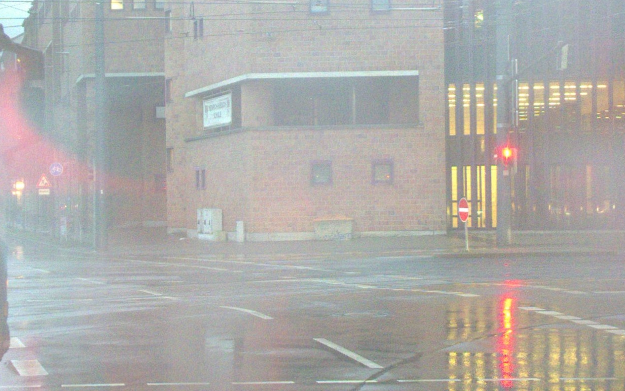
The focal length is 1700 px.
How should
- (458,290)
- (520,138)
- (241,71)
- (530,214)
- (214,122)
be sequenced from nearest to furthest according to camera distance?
(458,290), (520,138), (530,214), (241,71), (214,122)

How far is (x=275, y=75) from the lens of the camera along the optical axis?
66.8 metres

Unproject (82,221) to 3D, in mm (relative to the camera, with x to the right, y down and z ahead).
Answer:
(-10680, 1188, 78603)

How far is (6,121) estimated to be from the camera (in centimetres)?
1189

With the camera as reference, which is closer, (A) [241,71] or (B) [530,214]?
(B) [530,214]

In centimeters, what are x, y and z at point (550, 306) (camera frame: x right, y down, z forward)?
(321, 149, 2299)

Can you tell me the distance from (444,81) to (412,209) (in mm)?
5131

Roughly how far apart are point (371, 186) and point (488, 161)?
4.68m

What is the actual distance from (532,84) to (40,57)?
47.6m

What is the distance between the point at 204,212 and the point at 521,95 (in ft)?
74.8

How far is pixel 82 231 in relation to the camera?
78644 millimetres

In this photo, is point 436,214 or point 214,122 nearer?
point 436,214

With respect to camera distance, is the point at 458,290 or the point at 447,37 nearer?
the point at 458,290

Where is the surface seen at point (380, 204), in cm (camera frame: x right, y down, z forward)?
(266, 34, 6668)

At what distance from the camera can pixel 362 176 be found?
66.8 metres

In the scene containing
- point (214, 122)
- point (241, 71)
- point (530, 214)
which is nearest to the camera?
point (530, 214)

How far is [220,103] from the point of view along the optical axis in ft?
247

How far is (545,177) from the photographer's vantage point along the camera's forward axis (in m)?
65.1

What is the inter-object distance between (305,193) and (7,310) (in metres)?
55.3

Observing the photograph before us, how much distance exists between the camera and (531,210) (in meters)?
65.6

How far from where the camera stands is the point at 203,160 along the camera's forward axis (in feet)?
255

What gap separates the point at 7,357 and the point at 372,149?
55490mm

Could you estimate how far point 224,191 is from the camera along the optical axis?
73657mm
